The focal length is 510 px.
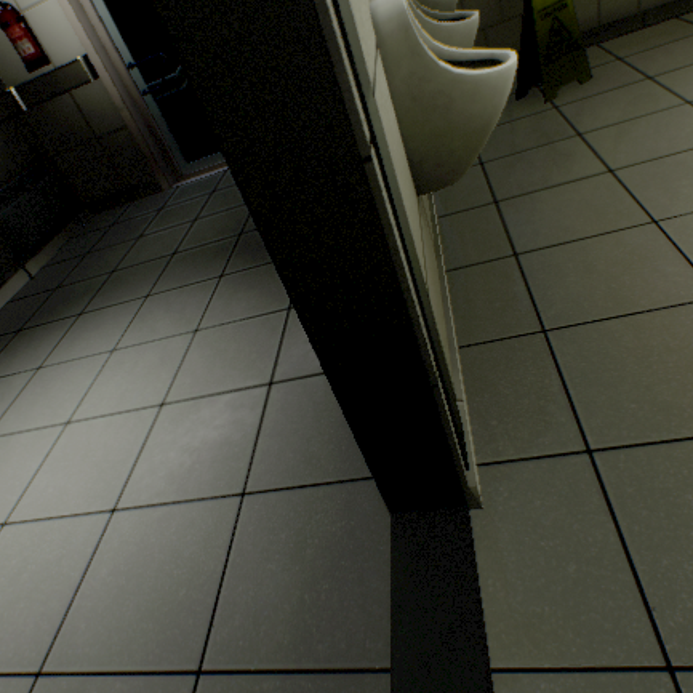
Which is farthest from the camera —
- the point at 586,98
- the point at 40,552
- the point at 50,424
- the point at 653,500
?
the point at 586,98

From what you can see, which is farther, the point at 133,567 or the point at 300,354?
the point at 300,354

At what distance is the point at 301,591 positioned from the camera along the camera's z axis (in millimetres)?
1304

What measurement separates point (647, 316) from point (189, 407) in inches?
65.0

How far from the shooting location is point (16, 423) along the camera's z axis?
2.36 m

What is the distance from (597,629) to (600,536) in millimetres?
204

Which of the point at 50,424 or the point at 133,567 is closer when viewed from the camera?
the point at 133,567

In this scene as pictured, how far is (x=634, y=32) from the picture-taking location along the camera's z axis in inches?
146

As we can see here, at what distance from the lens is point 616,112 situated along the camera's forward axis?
283cm

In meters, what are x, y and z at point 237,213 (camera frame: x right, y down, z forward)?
(-0.78, -0.94, 3.56)

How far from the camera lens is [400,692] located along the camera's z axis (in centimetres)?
105

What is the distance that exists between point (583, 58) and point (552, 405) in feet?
9.01

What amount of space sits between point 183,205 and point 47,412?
2302 millimetres

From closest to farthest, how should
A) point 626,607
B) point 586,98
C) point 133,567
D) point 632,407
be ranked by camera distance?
point 626,607, point 632,407, point 133,567, point 586,98

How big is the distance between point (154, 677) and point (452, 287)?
163 cm

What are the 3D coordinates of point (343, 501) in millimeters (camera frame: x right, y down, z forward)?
(-14, 445, 1472)

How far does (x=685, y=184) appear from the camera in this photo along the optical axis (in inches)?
83.8

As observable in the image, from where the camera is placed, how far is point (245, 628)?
4.18 ft

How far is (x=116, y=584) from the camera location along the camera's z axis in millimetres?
1488

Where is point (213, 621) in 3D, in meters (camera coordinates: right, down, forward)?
(-0.35, 0.71, 1.31)

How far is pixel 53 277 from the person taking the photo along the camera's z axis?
382cm

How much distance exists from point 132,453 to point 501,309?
1490mm

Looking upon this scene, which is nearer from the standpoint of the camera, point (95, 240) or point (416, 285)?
point (416, 285)
